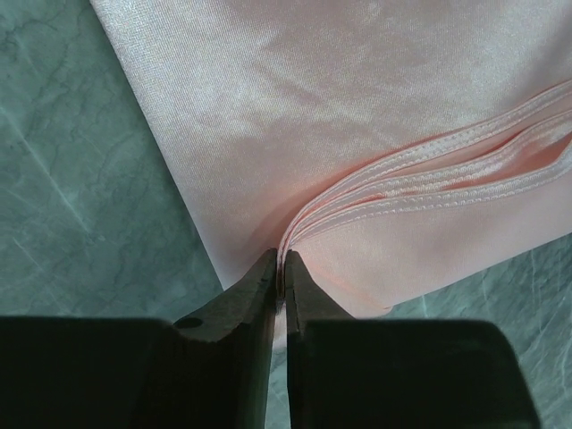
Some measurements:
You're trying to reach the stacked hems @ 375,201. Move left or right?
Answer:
right
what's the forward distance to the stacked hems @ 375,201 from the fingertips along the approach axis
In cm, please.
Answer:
2.7 centimeters
